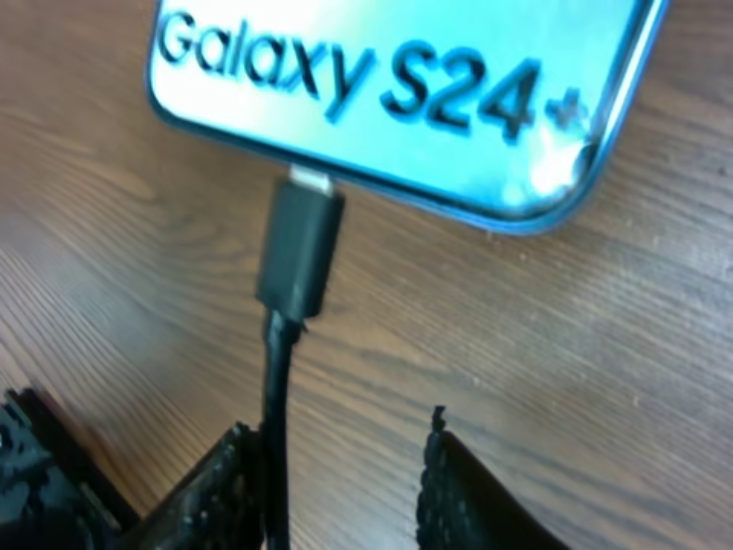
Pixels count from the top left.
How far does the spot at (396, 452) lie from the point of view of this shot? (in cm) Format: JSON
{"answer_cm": 26.1}
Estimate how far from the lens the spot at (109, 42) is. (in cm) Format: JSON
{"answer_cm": 41.8}
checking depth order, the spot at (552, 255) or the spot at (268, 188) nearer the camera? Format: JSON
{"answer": "spot at (552, 255)"}
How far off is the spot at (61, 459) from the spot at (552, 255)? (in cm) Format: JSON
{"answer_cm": 36.1}
